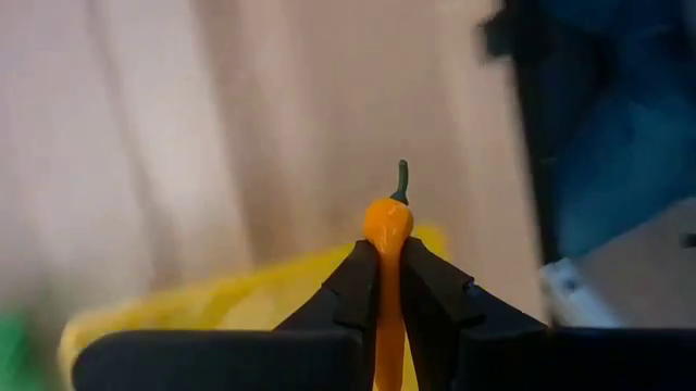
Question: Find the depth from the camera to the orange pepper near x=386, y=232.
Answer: 93 millimetres.

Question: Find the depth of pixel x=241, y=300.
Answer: 143 millimetres.

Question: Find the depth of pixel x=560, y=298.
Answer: 235 millimetres.

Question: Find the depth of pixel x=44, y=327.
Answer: 167 millimetres.

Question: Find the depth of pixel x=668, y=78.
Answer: 494 millimetres.

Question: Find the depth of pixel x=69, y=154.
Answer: 167 millimetres.

